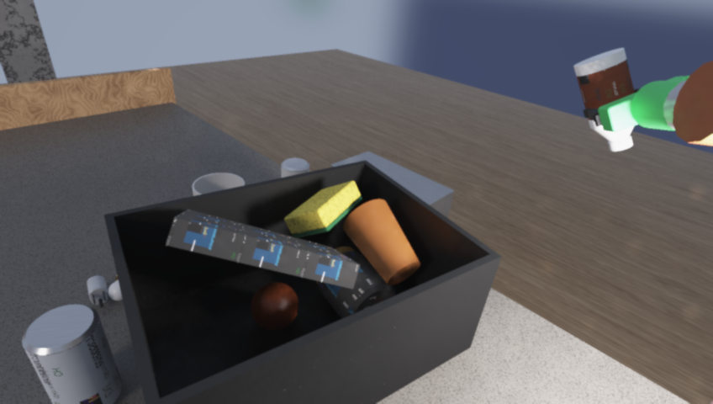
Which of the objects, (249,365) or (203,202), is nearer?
(249,365)

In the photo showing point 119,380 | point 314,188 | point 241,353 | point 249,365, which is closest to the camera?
point 249,365

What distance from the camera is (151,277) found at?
569mm

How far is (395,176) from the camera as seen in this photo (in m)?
2.122

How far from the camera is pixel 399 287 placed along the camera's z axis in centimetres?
67.5

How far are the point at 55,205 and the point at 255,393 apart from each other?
700 millimetres

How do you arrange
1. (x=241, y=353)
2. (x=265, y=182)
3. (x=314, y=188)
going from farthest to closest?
(x=314, y=188)
(x=265, y=182)
(x=241, y=353)

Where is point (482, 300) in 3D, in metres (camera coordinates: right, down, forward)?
(0.166, 0.130, 0.527)

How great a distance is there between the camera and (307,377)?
385 mm

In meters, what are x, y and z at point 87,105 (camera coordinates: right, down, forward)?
(-0.808, -0.290, 1.200)

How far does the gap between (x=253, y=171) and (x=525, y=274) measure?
150.2cm

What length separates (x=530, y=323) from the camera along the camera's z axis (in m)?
0.633

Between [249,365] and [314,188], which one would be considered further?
[314,188]

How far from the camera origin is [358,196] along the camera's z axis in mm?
611

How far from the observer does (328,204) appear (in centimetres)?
54.8

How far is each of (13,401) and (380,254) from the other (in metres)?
0.467

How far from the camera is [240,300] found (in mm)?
621

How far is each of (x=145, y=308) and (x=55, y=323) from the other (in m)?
0.178

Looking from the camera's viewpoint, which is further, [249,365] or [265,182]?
[265,182]

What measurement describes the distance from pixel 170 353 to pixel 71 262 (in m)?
0.283

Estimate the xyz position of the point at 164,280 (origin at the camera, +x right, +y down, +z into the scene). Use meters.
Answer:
(-0.281, 0.115, 0.583)

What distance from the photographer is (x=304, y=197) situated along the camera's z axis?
654 millimetres

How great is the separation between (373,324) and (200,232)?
0.201 metres
